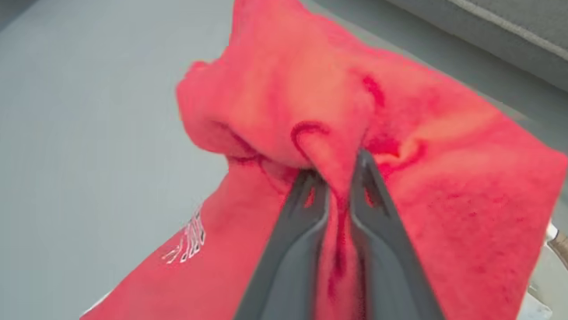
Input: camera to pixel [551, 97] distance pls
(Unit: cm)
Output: 40.1 centimeters
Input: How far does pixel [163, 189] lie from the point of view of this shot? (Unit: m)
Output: 0.411 meters
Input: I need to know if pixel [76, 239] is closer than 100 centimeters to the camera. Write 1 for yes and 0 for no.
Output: 1
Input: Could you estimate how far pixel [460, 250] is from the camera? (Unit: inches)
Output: 4.1 inches
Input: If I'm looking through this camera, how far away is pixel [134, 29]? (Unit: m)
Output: 0.479 meters
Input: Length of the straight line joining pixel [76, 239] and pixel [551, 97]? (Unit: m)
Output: 0.537 meters
